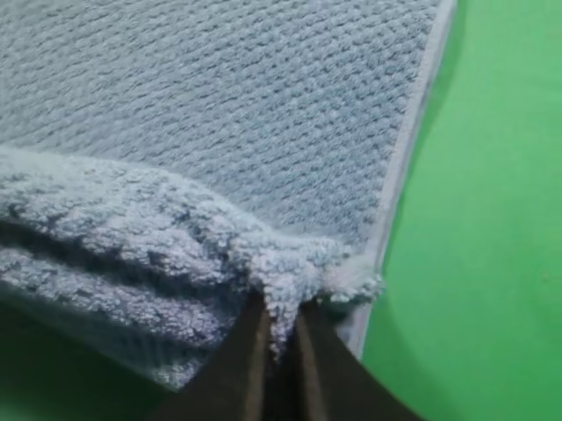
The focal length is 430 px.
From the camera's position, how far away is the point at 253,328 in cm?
9.5

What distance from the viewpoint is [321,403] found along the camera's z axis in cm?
7.0

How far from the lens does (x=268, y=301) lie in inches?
4.28

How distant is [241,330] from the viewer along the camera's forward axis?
9.5 centimetres

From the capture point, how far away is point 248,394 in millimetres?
73

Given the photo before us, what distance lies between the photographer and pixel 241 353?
0.282 feet

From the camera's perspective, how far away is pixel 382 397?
7.3 cm

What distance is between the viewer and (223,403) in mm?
70
